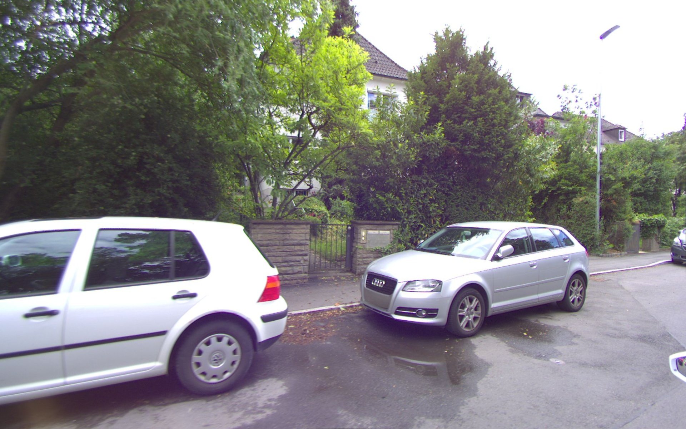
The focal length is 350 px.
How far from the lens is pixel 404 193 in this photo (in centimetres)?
831

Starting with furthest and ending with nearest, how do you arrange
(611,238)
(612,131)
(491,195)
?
(612,131)
(611,238)
(491,195)

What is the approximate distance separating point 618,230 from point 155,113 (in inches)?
642

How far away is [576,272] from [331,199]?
10499 mm

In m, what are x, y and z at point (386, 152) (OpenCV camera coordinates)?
(1.10, -1.68, 9.56)

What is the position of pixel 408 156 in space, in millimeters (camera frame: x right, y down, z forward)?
(1406, -1307, 7870)

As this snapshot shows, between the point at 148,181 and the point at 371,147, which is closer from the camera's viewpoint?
the point at 148,181

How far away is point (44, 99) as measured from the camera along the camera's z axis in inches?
287

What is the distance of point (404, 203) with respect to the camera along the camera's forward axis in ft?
26.9

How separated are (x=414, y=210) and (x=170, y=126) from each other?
5.43m

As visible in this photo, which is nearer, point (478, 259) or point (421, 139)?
point (478, 259)

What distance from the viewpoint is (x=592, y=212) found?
13.9 m

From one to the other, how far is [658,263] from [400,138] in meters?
9.58

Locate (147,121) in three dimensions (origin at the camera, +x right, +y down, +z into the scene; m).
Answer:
(-3.38, -1.56, 6.00)

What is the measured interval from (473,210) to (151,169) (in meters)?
7.50

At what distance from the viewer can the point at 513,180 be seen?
31.5ft

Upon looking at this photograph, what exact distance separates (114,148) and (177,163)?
3.04 ft

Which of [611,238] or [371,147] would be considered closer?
[371,147]

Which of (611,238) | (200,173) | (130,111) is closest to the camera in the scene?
(130,111)

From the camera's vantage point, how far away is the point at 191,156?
634cm

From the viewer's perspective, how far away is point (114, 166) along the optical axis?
5757 millimetres

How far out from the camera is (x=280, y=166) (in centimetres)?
687

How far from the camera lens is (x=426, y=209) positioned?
28.3 feet
